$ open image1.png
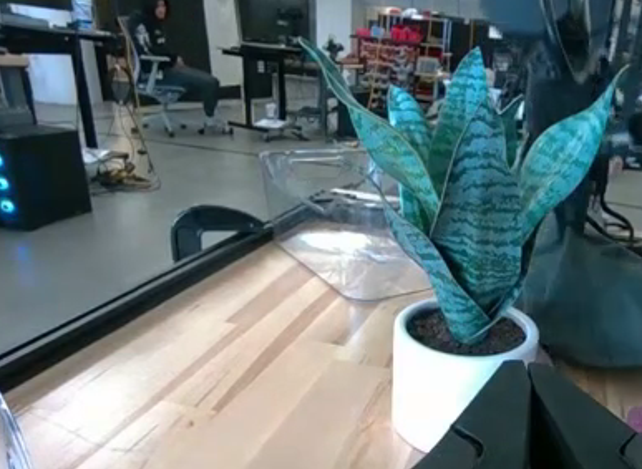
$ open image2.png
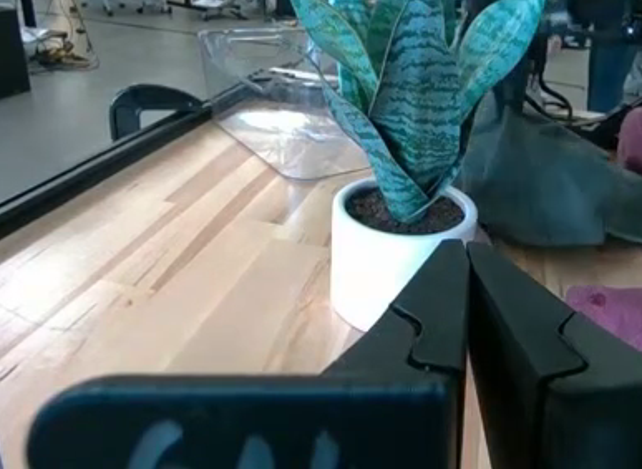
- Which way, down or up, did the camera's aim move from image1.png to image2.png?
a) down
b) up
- a
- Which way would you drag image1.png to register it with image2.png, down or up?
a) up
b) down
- a
